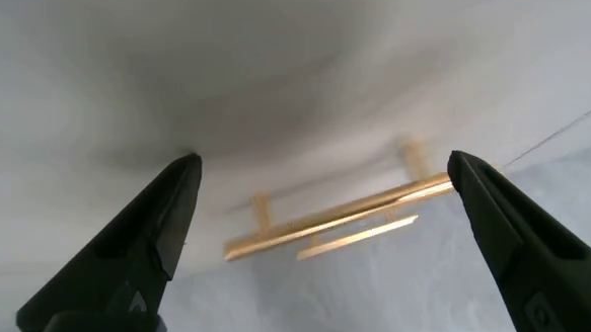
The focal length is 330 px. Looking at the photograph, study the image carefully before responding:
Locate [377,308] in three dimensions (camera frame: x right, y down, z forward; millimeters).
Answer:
(153, 265, 611)

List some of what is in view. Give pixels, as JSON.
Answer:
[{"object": "handle", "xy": [333, 219]}]

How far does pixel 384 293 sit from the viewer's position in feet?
2.01

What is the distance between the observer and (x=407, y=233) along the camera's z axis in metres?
0.62

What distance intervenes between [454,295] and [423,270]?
6.6 cm

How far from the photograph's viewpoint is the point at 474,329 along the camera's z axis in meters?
0.57

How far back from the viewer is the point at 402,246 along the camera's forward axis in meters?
0.62

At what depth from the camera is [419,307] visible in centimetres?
59.5

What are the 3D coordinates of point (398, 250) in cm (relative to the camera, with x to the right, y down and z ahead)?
(19.6, 16.0, 62.0)

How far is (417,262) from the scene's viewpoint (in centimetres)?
61.1

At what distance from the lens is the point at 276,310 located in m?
0.65

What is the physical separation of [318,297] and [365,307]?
0.293 feet

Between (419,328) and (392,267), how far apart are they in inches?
4.44

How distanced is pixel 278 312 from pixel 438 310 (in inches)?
11.73

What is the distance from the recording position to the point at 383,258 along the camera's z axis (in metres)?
0.62
